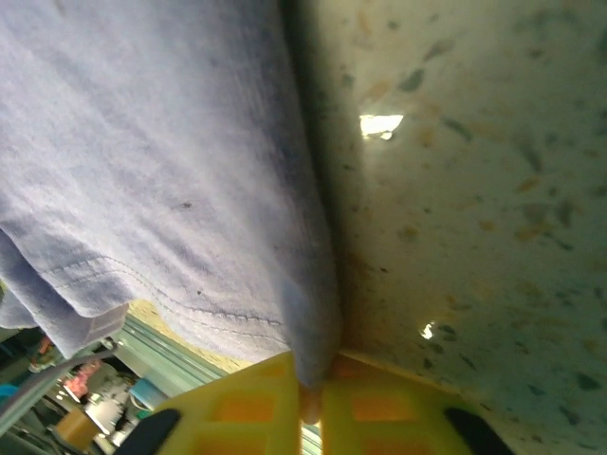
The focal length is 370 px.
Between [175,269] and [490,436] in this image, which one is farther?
[175,269]

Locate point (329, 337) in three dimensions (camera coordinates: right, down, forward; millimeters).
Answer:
(5, 20, 69)

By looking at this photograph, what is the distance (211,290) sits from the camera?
9.0 centimetres

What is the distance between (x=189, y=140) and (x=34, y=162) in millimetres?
71

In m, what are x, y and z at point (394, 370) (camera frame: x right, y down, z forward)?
(0.019, 0.029, 0.077)

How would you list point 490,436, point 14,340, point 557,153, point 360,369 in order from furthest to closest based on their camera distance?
point 14,340
point 360,369
point 490,436
point 557,153

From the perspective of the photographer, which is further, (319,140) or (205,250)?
(205,250)

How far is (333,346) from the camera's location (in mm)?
71

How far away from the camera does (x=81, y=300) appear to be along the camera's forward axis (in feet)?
0.426

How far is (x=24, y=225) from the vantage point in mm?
120

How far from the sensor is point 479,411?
0.225 feet

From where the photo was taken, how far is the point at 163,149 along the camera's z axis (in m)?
0.064

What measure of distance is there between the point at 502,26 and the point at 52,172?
10.7 cm

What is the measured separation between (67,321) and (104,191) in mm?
85

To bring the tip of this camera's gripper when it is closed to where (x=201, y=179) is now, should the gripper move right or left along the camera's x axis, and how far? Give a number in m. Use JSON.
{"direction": "left", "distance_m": 0.019}

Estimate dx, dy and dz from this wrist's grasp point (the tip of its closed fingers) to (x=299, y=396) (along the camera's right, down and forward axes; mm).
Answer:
(-2, -5, -26)

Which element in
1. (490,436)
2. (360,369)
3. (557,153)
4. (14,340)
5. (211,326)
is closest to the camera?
(557,153)

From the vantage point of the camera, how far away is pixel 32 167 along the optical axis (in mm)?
101

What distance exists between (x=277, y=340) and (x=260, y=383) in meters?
0.020

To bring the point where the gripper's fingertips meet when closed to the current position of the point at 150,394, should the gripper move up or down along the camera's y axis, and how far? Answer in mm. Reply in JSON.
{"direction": "down", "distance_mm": 279}

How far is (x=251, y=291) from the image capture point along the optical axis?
0.081 m

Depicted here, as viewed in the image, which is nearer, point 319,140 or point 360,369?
point 319,140

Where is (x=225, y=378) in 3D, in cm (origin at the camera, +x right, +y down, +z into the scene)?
(-1.6, 3.0, 7.4)

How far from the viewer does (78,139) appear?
7.9cm

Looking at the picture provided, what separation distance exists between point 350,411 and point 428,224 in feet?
0.119

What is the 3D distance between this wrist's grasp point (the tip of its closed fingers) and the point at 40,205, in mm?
95

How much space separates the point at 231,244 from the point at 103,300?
85 mm
